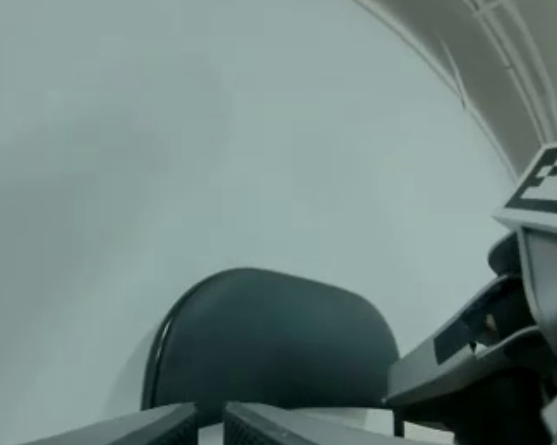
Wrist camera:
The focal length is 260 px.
pixel (314,180) camera distance	44.1 cm
d(pixel (365,197), pixel (314,180))	12.6 cm
range to pixel (160,274)	26.7 cm
pixel (439,166) camera depth	76.0 cm
